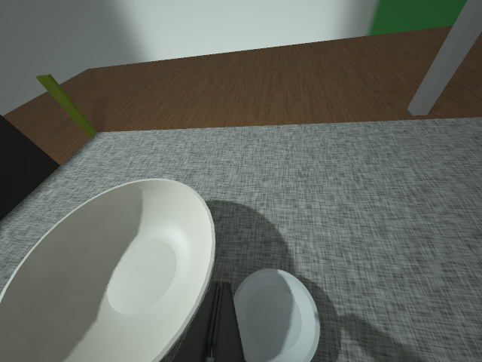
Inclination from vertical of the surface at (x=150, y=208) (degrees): 46
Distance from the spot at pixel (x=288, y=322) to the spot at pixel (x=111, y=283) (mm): 177
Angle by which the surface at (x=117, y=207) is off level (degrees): 59
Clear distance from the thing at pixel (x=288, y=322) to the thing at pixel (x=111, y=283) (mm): 27
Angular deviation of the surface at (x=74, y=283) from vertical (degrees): 50
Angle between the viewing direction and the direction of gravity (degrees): 42
